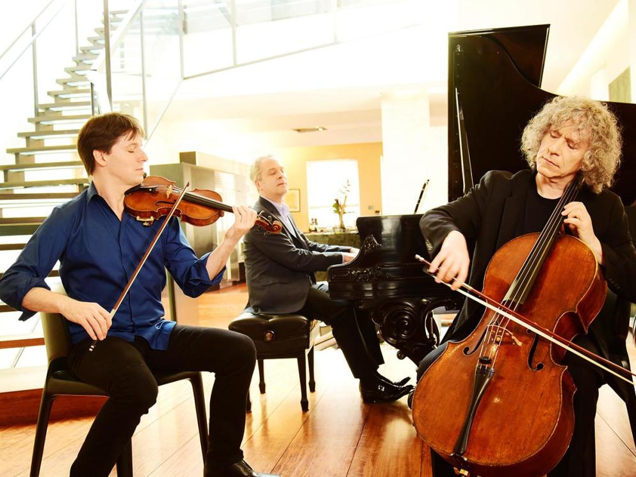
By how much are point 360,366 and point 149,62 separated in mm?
3322

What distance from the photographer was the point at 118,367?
5.01ft

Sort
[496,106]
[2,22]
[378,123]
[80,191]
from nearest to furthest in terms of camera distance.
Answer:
[496,106], [80,191], [2,22], [378,123]

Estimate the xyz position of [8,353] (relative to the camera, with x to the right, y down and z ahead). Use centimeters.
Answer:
(-248, 92, 474)

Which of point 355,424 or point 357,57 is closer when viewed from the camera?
point 355,424

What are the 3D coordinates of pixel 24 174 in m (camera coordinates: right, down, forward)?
(-2.46, -0.54, 4.94)

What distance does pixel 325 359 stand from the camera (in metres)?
3.72

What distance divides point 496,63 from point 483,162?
37cm

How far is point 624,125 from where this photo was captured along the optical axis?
89.4 inches

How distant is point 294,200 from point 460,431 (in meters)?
11.8

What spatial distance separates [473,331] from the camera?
130 cm

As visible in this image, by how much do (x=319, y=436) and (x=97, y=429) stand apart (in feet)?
3.40

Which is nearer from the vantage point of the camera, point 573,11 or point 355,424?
point 355,424

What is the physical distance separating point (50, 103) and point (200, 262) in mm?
4436

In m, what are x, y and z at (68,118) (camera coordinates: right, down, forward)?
(-2.20, -1.06, 5.21)

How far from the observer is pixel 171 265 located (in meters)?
1.87

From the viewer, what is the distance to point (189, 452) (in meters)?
2.18

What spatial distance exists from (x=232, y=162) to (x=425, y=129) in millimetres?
3877

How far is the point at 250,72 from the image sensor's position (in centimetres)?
656

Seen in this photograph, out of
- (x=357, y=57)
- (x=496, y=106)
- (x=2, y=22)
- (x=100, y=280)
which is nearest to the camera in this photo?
(x=100, y=280)

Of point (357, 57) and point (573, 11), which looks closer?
point (573, 11)

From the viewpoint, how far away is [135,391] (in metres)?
1.48

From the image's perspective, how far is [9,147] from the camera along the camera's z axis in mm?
5257
